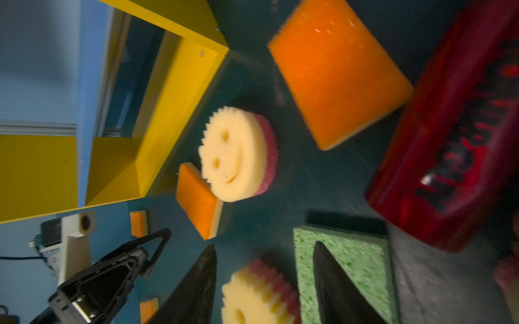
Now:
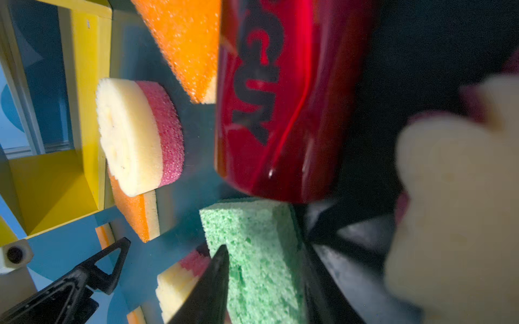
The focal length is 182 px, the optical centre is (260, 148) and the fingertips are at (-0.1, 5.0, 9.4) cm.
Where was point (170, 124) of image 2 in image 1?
[273, 152]
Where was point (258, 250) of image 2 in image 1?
[359, 274]
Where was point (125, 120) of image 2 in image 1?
[249, 144]
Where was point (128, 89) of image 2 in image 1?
[251, 120]
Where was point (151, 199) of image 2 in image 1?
[220, 203]
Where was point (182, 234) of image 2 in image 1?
[246, 241]
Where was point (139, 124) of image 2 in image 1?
[258, 149]
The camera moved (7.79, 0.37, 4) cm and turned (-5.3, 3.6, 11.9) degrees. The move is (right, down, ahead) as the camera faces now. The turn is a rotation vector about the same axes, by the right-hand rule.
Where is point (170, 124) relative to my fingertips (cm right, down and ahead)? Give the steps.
Match in image 1: (273, 152)
Lens distortion: small
With the camera's turn undone = (273, 152) rotated by (5.3, -3.6, -11.9) degrees = (260, 134)
Disparity in x = 260 - 170 = 90 px
Pixels from centre = 260 - 260 = 0 px
Depth = (focal length * move right - pixels from centre * move ahead) / disparity = (182 * 7.79 - 0 * 4) / 90 = (1417.78 - 0) / 90 = 1417.78 / 90 = 15.8 cm
Right of the camera ~ -7.8 cm
Down from the camera ~ -1.9 cm
From the fingertips = (right, down, depth) - fingertips = (-7.8, -1.9, 15.8) - (-0.1, 5.0, 9.4) = (-7.7, -6.9, 6.4) cm
Is that point where the fingertips would close? no
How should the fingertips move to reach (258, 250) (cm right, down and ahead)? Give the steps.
Match in image 1: (359, 274)
Lens distortion: small
With the camera's turn undone = (359, 274) rotated by (5.3, -3.6, -11.9) degrees = (360, 227)
Disparity in x = 360 - 258 = 102 px
Pixels from centre = 360 - 260 = 100 px
Depth = (focal length * move right - pixels from centre * move ahead) / disparity = (182 * 7.79 - 100 * 4) / 102 = (1417.78 - 400) / 102 = 1017.78 / 102 = 10.0 cm
Right of the camera ~ -0.1 cm
Down from the camera ~ 5.3 cm
From the fingertips = (right, down, depth) - fingertips = (-0.1, 5.3, 10.0) - (-0.1, 5.0, 9.4) = (0.0, 0.3, 0.6) cm
Is that point where the fingertips would close? yes
